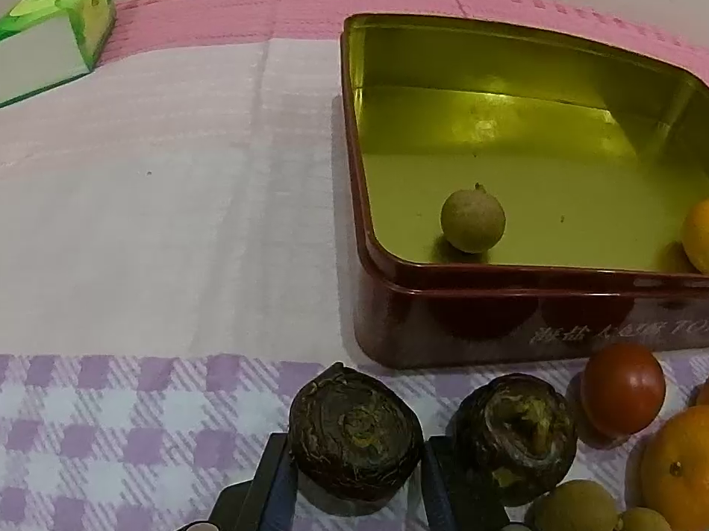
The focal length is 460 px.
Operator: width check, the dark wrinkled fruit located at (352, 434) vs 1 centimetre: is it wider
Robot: Yes
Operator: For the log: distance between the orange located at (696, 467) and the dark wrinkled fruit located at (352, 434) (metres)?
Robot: 0.103 metres
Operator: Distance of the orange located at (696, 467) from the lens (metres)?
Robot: 0.103 metres
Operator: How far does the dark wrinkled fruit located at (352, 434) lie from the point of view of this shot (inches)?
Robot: 4.3 inches
